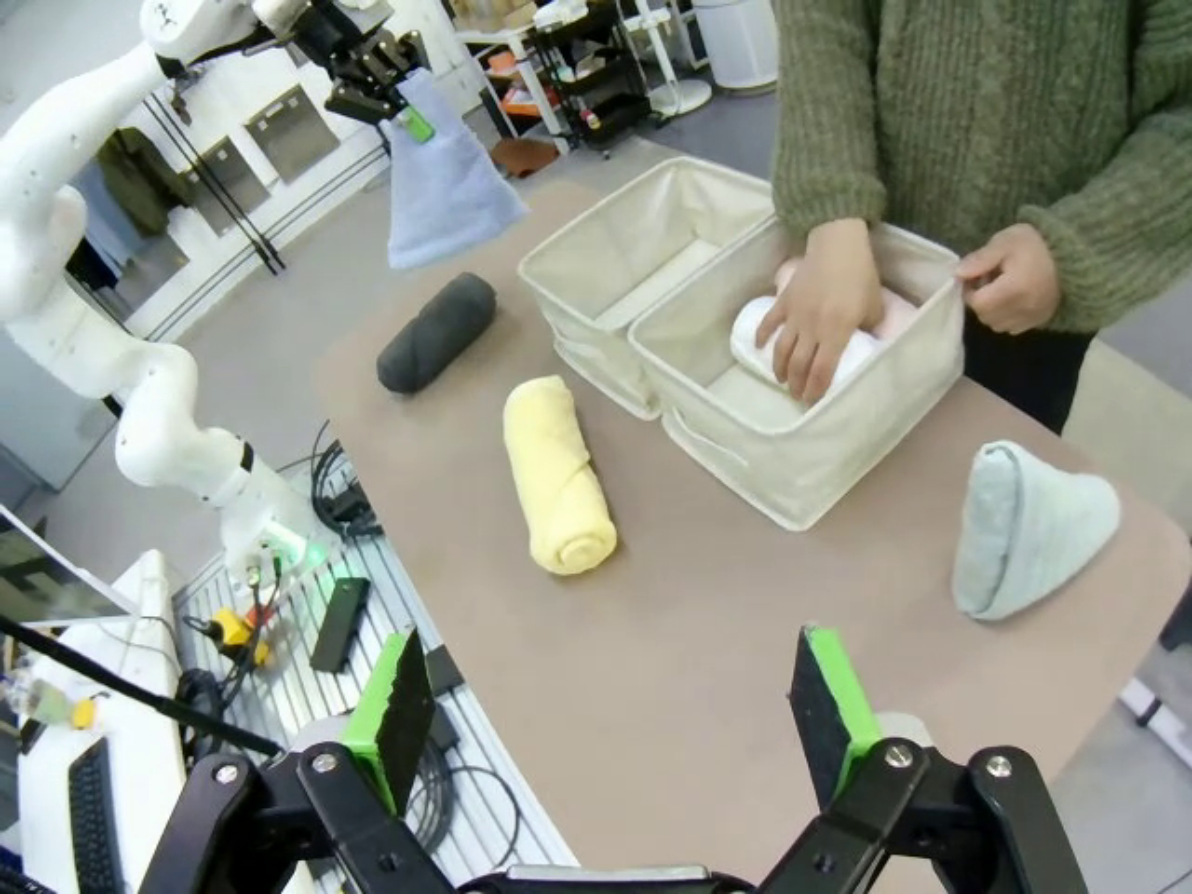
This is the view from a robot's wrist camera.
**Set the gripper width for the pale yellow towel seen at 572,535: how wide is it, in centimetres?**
7.7

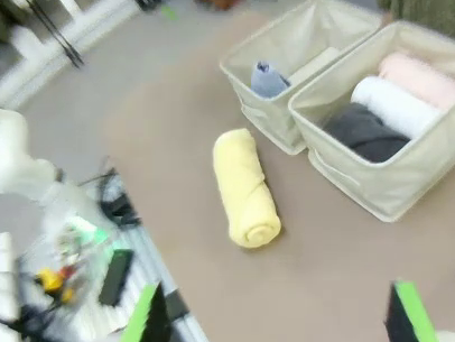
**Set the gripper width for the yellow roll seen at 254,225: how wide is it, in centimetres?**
7.7

